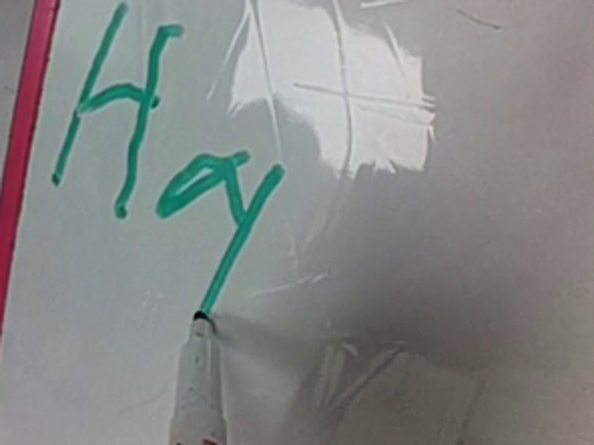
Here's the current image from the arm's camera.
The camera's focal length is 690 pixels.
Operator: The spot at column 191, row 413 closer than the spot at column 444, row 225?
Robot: yes
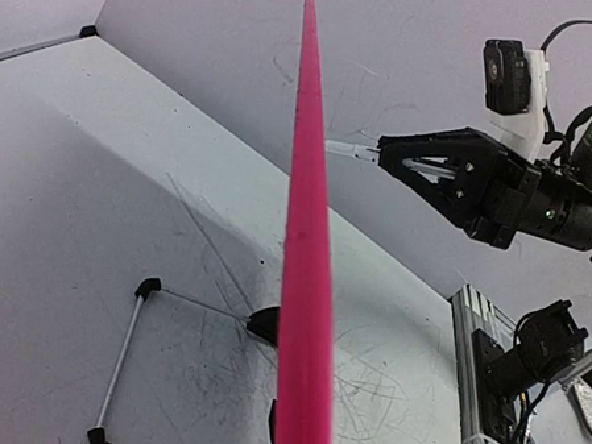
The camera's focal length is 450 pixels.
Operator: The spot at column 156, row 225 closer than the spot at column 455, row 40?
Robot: yes
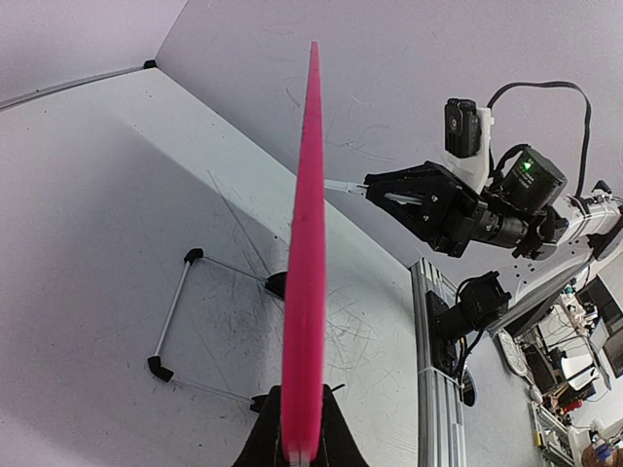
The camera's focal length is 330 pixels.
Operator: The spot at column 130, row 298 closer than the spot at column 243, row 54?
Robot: yes
